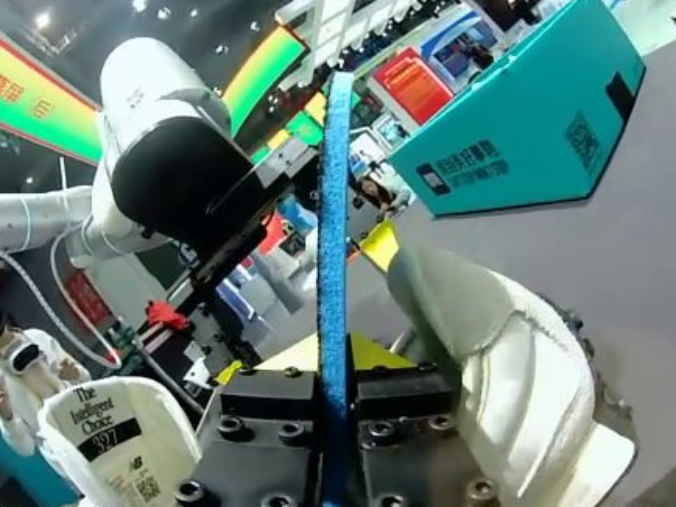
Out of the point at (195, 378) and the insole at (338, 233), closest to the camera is the insole at (338, 233).
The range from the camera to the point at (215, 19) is 17.4 feet.
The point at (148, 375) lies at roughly 5.4 feet from the camera.
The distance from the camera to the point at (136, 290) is 15.0 feet.
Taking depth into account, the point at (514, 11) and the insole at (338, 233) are 25.4 feet apart.
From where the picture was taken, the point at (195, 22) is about 16.6 feet away.
